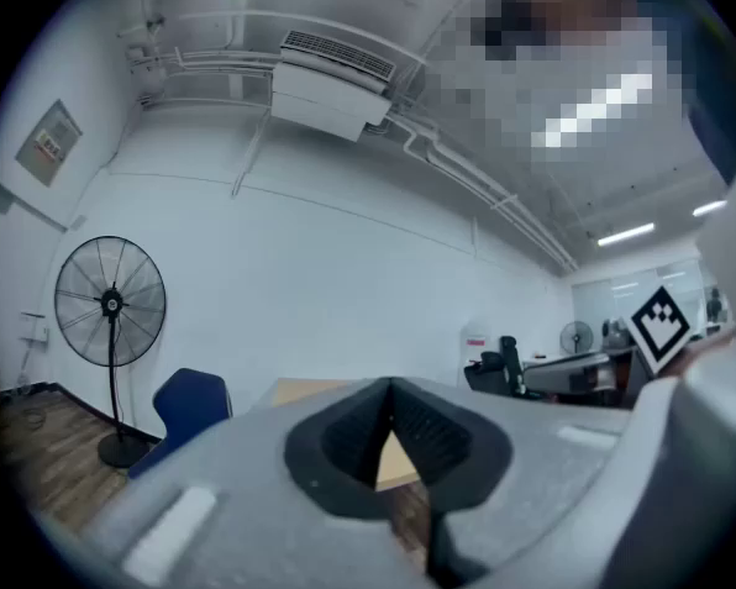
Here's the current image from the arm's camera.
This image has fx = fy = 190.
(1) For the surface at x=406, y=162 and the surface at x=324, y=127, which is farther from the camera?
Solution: The surface at x=406, y=162
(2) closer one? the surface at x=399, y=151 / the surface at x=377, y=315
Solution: The surface at x=377, y=315
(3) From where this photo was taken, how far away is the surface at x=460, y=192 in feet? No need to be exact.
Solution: Roughly 7 ft
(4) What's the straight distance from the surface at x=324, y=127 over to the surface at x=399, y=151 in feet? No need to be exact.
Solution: Roughly 3 ft
